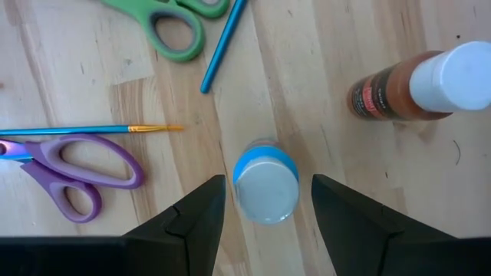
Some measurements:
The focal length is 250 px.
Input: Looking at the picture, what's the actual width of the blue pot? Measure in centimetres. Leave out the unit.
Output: 2.7
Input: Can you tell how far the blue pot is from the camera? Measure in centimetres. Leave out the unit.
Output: 10.3
